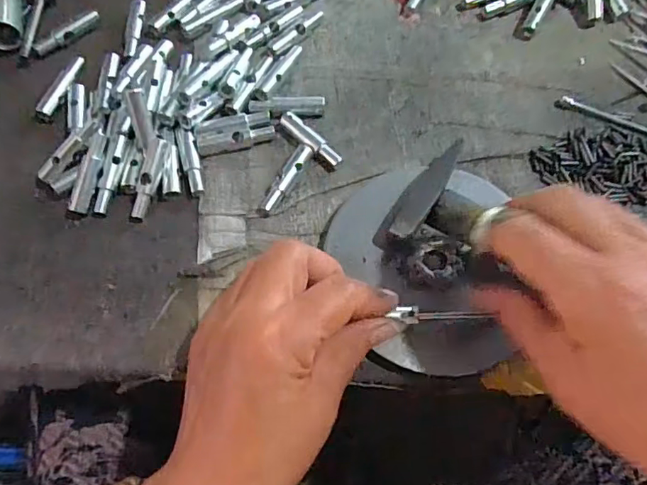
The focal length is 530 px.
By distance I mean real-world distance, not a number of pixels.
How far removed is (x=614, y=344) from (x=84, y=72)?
36.0 cm

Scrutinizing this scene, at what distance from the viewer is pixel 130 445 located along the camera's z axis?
14.50 inches

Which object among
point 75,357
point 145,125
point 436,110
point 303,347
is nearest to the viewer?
point 303,347

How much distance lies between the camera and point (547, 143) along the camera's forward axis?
0.351m

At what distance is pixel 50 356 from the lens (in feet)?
0.967

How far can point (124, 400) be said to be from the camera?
37.2cm

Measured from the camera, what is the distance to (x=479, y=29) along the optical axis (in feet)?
1.307

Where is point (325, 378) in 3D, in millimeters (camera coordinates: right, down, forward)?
(1, 65, 253)

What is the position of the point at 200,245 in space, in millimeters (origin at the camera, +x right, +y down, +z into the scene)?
(-75, 2, 322)

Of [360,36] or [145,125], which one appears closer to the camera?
[145,125]

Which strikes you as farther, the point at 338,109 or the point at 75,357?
the point at 338,109

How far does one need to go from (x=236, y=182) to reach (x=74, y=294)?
118mm

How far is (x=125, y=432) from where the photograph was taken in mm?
370

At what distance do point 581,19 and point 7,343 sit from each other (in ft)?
1.463

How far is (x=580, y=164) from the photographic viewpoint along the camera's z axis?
13.41 inches

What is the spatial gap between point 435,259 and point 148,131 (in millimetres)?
194

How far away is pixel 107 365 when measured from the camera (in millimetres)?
297

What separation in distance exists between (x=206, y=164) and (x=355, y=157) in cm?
9.6

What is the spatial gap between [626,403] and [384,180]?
7.18 inches

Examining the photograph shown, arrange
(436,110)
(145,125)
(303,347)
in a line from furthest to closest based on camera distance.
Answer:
(436,110) → (145,125) → (303,347)

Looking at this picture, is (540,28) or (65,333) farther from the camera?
(540,28)

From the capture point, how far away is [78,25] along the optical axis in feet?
1.257

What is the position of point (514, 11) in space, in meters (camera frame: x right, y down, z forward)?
(0.144, -0.174, 0.400)
